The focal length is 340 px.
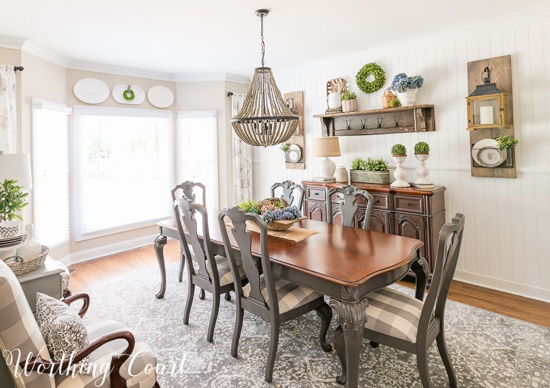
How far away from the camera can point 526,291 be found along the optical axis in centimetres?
334

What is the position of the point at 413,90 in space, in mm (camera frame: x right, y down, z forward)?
(1559, -1167, 3768)

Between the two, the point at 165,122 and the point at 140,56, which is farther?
the point at 165,122

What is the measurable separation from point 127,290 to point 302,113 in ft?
11.2

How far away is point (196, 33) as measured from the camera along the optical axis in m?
3.55

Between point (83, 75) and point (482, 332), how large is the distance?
17.8 ft

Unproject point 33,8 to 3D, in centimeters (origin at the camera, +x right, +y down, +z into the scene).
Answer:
(-207, -159, 287)

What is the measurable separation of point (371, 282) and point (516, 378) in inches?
46.1

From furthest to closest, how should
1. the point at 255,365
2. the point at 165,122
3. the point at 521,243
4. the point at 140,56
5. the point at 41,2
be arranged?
the point at 165,122
the point at 140,56
the point at 521,243
the point at 41,2
the point at 255,365

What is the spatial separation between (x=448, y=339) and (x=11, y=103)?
15.5ft

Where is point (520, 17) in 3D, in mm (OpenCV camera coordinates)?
(2323, -1674, 3172)

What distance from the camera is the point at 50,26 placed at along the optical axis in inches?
129

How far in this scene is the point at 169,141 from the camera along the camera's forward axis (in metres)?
5.47

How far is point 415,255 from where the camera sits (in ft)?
7.52

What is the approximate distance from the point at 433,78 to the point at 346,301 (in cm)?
305

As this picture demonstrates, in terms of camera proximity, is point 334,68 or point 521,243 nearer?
point 521,243

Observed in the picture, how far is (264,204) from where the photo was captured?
9.62 feet

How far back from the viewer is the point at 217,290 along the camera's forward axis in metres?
2.62

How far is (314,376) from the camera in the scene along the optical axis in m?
2.18

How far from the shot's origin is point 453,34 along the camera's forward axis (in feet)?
11.8

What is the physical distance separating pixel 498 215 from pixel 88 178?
5117 millimetres

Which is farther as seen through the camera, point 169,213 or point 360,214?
point 169,213

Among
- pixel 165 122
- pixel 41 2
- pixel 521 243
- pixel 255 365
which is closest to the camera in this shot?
pixel 255 365
